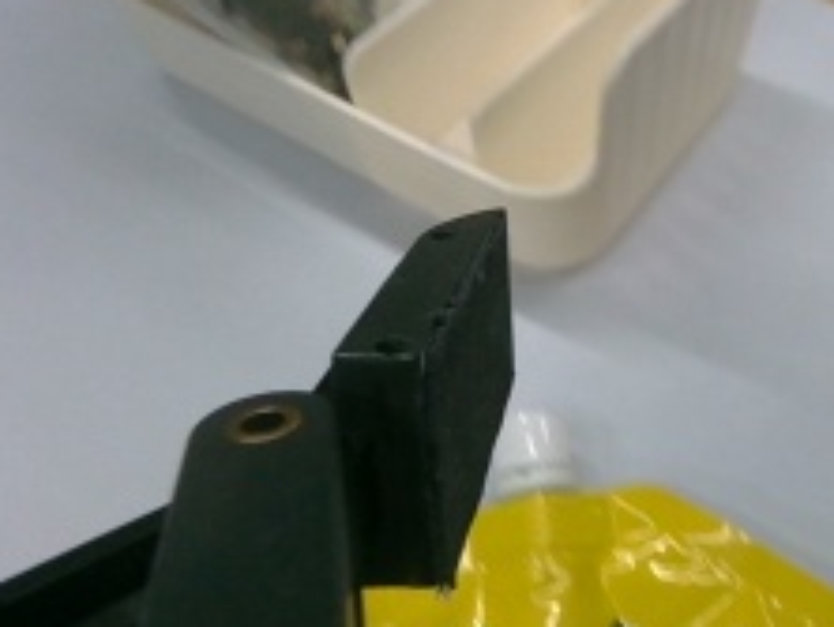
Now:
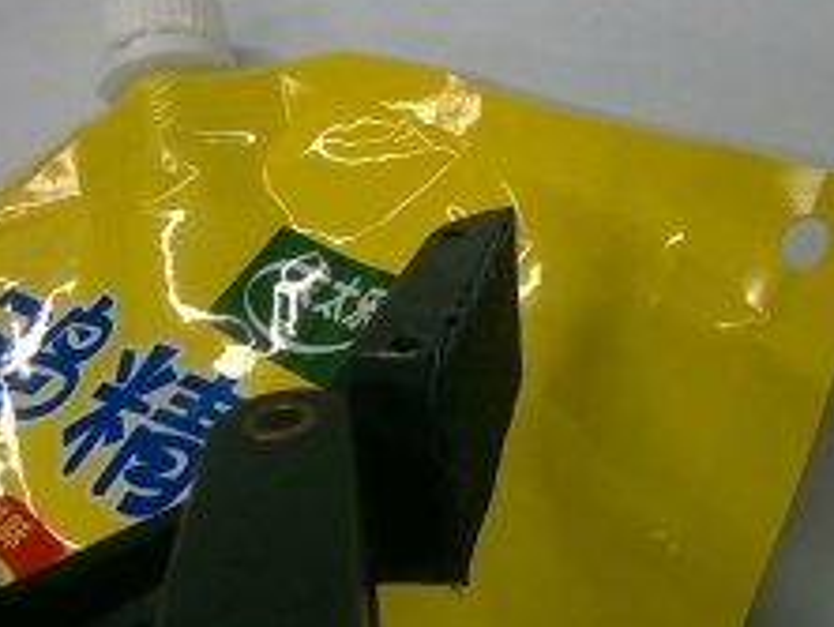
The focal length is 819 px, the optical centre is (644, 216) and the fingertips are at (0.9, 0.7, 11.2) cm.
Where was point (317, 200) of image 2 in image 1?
[641, 607]
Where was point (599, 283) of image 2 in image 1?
out of view
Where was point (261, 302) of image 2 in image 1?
out of view
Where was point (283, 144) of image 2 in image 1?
[617, 557]
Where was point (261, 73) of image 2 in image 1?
[599, 493]
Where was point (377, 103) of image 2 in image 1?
[681, 535]
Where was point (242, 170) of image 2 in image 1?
[591, 574]
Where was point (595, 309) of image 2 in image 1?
out of view
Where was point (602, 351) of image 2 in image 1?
out of view
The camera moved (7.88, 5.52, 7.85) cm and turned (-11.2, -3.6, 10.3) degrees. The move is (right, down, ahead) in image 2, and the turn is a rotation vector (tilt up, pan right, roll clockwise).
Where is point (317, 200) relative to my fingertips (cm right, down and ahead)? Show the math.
In image 1: (641, 607)
Lens distortion: small
Without the rotation = (641, 607) rotated by (11.2, 3.6, -10.3) degrees = (743, 417)
Disparity in x = 743 - 317 = 426 px
Pixels from centre = 743 - 644 = 99 px
Depth = (focal length * move right - pixels from centre * move ahead) / disparity = (819 * 7.88 - 99 * 7.85) / 426 = (6453.72 - 777.15) / 426 = 5676.57 / 426 = 13.3 cm
Right of the camera = (x - centre x) * depth / focal length = (317 - 644) * 13.3 / 819 = -5.3 cm
Down from the camera = (y - centre y) * depth / focal length = (200 - 216) * 13.3 / 819 = -0.3 cm
Offset = (right, down, depth) - fingertips = (-5.3, -0.3, 13.3) - (0.9, 0.7, 11.2) = (-6.2, -1.0, 2.1) cm
Would the fingertips close on that exact spot? no
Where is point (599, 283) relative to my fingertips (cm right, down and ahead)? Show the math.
In image 1: out of view, so can't triangulate
Depth ≈ 12.1 cm
Right of the camera = (x - centre x) * depth / focal length = (599 - 644) * 12.1 / 819 = -0.7 cm
Down from the camera = (y - centre y) * depth / focal length = (283 - 216) * 12.1 / 819 = 1.0 cm
Offset = (right, down, depth) - fingertips = (-0.7, 1.0, 12.1) - (0.9, 0.7, 11.2) = (-1.6, 0.3, 0.9) cm
Would the fingertips close on that exact spot? maybe
